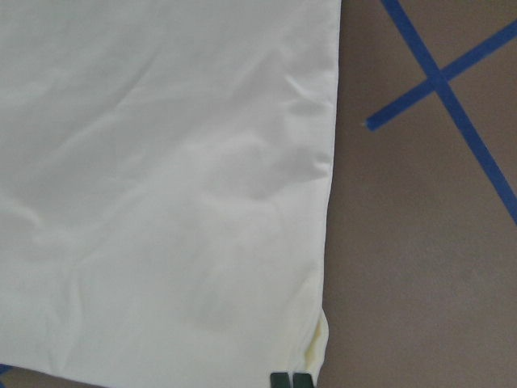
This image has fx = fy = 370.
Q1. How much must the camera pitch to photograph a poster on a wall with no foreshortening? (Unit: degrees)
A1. 84 degrees.

